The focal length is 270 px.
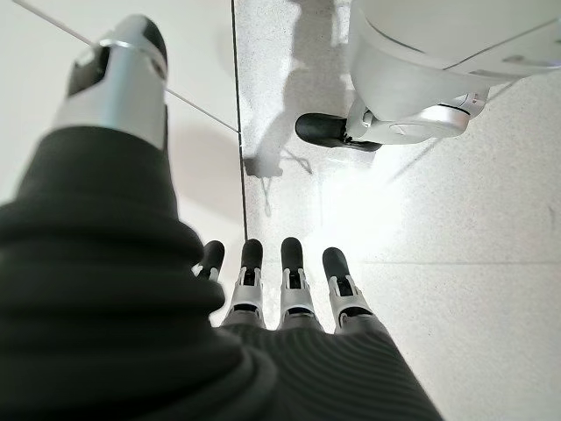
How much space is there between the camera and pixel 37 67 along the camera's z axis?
162mm

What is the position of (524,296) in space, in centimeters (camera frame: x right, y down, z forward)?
(54.0, 20.8, 58.1)

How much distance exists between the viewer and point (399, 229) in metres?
0.596

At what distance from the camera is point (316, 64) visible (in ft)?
1.941

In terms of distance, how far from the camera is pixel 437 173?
1.896 ft

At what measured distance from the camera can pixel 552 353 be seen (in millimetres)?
586

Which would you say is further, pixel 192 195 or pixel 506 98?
pixel 506 98

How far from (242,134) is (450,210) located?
46.7cm

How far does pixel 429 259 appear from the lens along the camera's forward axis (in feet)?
1.952

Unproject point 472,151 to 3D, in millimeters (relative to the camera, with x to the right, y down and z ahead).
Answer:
(423, -87, 566)

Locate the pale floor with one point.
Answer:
(457, 263)

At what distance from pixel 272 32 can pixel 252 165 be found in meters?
0.284

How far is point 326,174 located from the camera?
0.600 meters

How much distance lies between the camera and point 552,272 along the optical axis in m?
0.570

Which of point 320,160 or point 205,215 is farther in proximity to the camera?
point 320,160

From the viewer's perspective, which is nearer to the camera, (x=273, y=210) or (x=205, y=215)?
(x=205, y=215)

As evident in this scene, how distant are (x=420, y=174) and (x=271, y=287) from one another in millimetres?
399

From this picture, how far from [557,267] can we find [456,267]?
18.9cm
